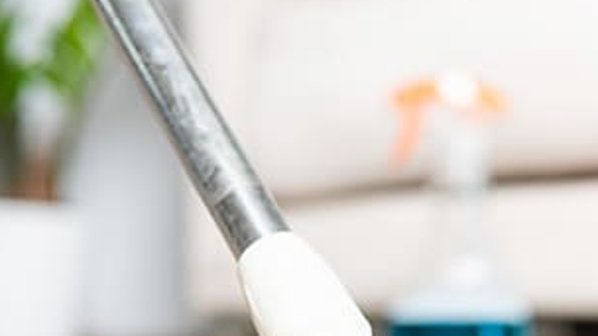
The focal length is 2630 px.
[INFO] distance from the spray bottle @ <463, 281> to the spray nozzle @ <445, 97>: 0.12 metres
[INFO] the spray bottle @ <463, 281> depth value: 1.64 metres
